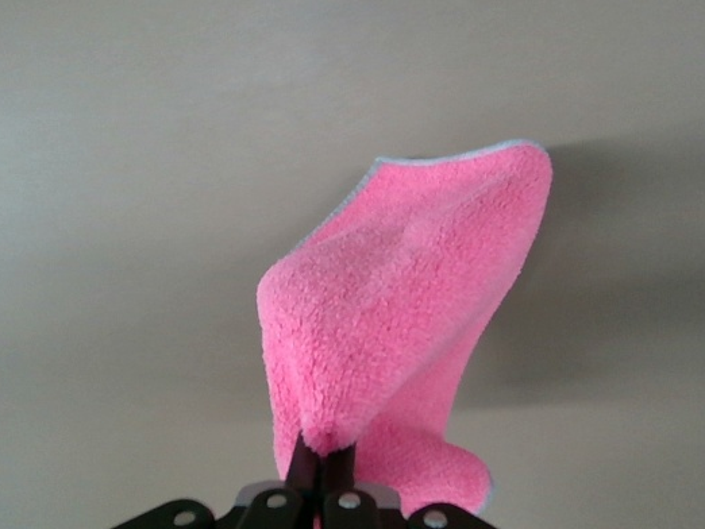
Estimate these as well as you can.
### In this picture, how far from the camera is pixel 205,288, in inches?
15.9in or so.

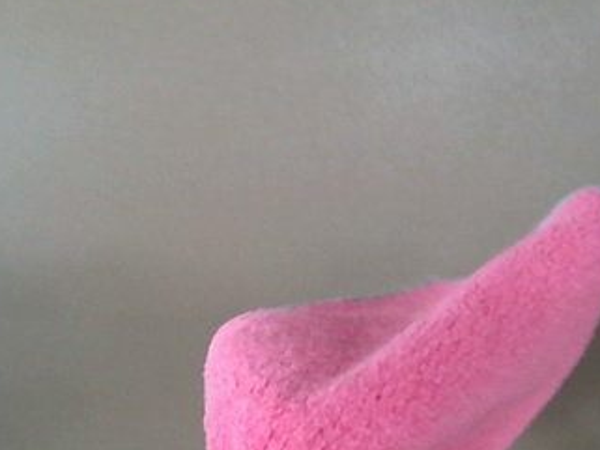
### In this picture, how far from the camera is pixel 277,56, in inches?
17.2in or so.

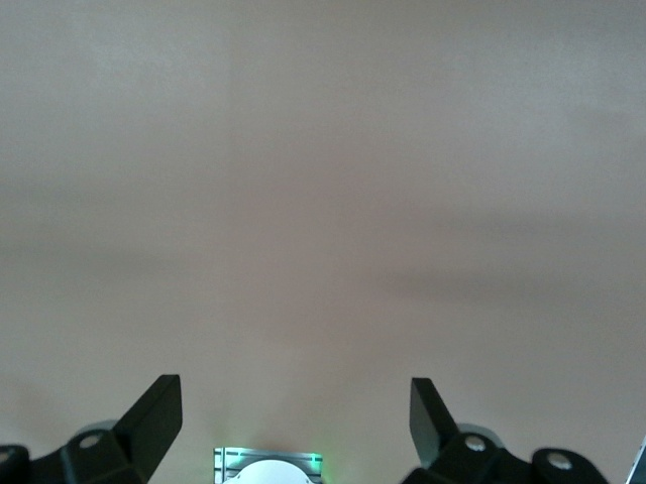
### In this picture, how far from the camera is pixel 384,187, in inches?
21.8in or so.

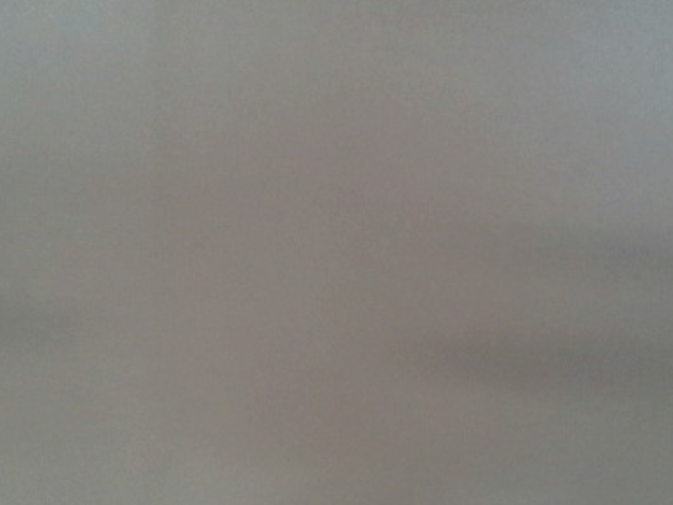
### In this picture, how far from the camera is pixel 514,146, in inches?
21.7in or so.

